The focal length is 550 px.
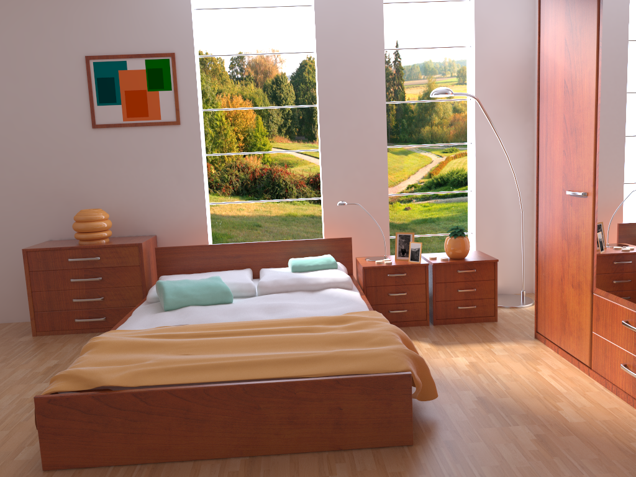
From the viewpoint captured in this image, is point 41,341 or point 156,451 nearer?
point 156,451

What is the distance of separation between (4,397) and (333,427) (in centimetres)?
180

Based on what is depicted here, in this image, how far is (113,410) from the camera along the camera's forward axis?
208 centimetres

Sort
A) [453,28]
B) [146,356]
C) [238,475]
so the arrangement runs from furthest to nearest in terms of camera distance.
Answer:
[453,28]
[146,356]
[238,475]

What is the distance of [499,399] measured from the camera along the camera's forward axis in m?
2.53

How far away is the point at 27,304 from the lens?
423 cm

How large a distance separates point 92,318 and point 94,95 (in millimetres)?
1622

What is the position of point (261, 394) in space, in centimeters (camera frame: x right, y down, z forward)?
(-22, 60, 210)

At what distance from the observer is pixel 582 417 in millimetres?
2330

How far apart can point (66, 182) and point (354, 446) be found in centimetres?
308

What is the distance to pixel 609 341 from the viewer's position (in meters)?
2.57

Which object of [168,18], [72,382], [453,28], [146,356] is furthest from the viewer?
[453,28]

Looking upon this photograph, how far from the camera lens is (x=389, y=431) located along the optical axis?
2.15 metres

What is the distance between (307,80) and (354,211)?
2.47 m

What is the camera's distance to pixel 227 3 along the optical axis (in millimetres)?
5958

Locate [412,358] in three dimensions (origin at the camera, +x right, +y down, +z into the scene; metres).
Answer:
(0.39, 0.50, 2.30)

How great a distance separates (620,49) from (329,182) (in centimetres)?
225

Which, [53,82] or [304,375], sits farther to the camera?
[53,82]

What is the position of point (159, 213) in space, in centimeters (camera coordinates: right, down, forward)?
(-121, -19, 418)

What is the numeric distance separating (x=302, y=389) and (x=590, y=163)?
1735mm

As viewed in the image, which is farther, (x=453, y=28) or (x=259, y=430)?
(x=453, y=28)

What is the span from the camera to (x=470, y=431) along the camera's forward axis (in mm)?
2253

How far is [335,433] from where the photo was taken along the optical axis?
2136 mm
